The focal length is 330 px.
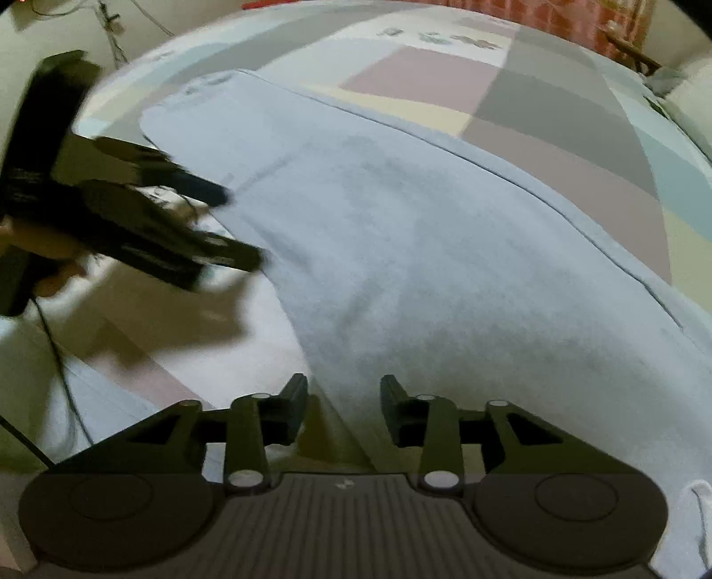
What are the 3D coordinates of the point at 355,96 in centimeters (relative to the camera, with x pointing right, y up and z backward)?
(-0.1, 24.7, -33.0)

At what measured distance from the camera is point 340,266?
207 millimetres

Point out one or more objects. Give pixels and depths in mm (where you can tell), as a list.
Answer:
- black cable (58,356)
- garment (423,249): 205 mm

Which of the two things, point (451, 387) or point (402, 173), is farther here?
point (402, 173)

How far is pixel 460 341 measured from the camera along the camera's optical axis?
0.173 m

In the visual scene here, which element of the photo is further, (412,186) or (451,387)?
(412,186)

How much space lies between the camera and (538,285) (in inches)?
7.36

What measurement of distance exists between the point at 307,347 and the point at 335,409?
0.039 meters

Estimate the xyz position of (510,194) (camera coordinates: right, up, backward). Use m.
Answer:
(0.118, 0.088, -0.223)

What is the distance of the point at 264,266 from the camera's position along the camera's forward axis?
0.711 feet

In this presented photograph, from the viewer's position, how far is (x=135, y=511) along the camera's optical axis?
4.1 cm

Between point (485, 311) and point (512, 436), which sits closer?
point (512, 436)

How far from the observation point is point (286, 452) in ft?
0.523

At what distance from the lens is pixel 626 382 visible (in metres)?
0.150

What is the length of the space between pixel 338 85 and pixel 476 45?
36.1 centimetres

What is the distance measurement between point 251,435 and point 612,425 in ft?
0.604

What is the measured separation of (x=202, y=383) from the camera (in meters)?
0.180

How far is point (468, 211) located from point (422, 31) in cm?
58.8
